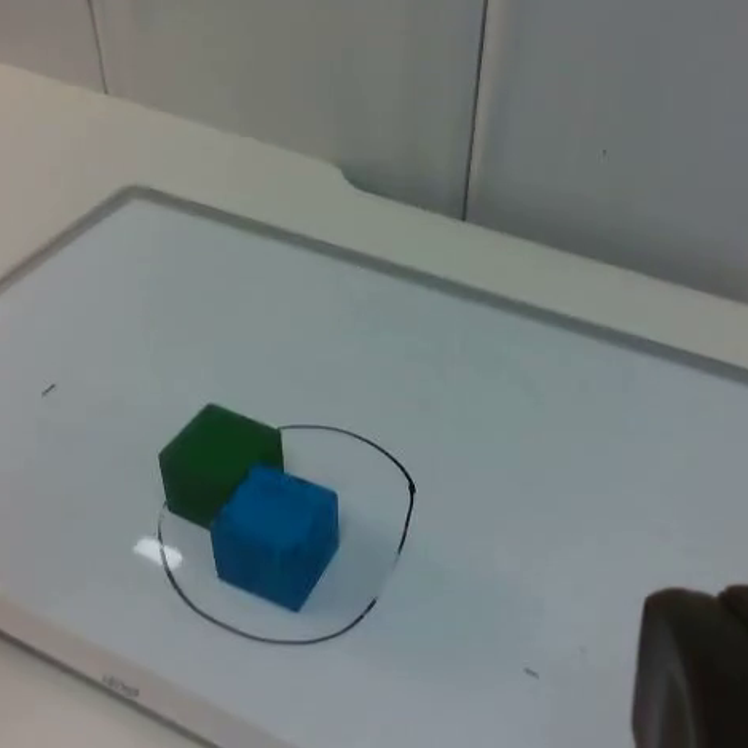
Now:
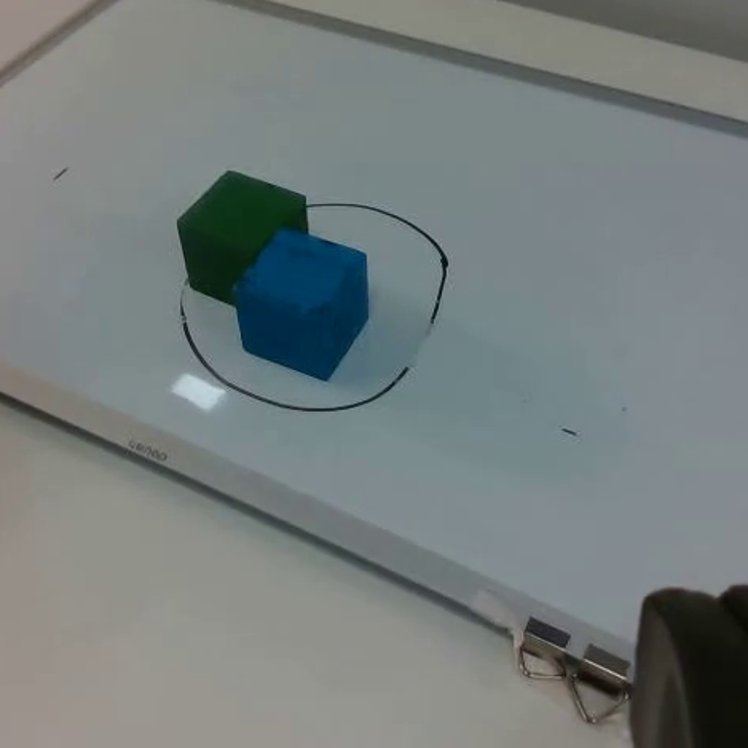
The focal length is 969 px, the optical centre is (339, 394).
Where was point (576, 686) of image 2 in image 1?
out of view
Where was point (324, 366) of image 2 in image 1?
[295, 596]
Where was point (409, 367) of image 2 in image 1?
[376, 599]
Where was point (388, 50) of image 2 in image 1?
[362, 271]
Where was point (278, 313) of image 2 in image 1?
[251, 551]
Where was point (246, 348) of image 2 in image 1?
[220, 575]
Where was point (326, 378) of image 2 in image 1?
[296, 609]
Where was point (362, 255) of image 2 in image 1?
[333, 494]
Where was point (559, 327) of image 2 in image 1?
[519, 559]
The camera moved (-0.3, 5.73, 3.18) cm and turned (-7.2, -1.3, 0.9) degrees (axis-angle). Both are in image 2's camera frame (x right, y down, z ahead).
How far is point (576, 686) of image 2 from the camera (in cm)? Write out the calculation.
Match in image 1: out of view, so can't triangulate
Depth by eye: about 39.5 cm
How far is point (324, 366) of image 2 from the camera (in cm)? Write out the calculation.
Match in image 1: (295, 596)
Lens distortion: small
Corrected for the turn = (295, 596) rotated by (7.2, 1.3, -0.9) degrees = (320, 472)
Disparity in y = 472 - 366 = 106 px
Pixels from centre = 472 - 394 = 78 px
Depth = (focal length * move down - pixels from centre * move ahead) / disparity = (969 * 5.73 - 78 * 3.18) / 106 = (5552.37 - 248.04) / 106 = 5304.33 / 106 = 50.0 cm
